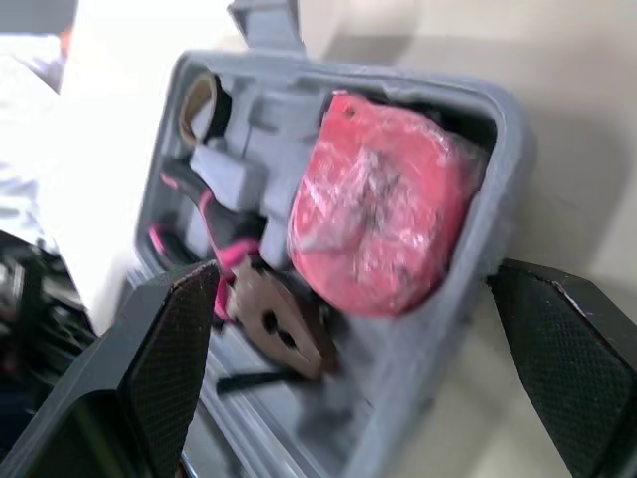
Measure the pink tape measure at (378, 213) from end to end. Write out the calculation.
Physical size ≈ 5.2 cm
Edge pixels: (343, 311), (416, 113)
Apparent size = √((416 - 343)² + (311 - 113)²) = 211 px
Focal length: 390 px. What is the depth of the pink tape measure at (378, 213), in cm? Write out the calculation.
Depth = focal length × physical size / apparent size = 390 × 5.2 / 211 = 9.6 cm
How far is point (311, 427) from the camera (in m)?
0.124
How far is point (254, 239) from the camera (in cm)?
15.3
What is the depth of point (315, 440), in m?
0.122
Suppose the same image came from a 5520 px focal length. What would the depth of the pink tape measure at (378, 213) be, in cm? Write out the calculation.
Depth = focal length × physical size / apparent size = 5520 × 5.2 / 211 = 136.0 cm
